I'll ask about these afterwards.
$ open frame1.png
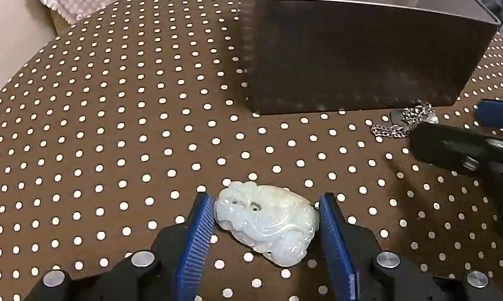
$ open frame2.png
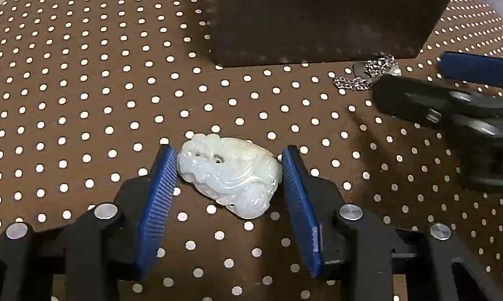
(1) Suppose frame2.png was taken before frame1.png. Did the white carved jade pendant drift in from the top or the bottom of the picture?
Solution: the top
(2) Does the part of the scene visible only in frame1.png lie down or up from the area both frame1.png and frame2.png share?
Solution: up
